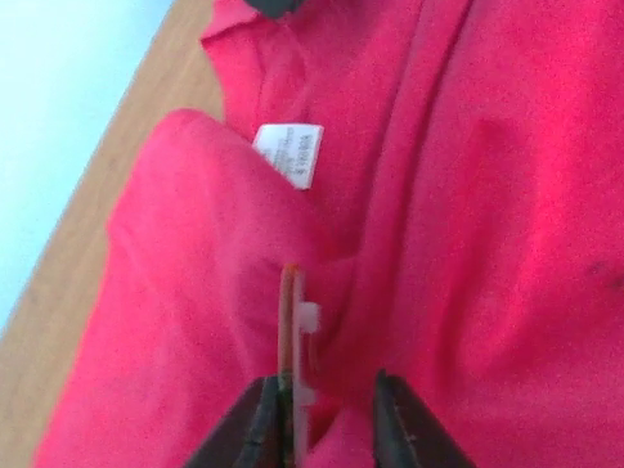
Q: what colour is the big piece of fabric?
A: the fabric is a bright pinkish red.
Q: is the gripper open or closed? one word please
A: open
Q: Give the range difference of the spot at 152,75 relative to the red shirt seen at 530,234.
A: Approximately 16.5cm.
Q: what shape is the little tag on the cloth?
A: it's roughly rectangular.
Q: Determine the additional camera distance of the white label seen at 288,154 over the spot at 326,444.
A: Approximately 4.6cm.
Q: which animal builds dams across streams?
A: the beaver
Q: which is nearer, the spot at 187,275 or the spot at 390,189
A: The spot at 390,189.
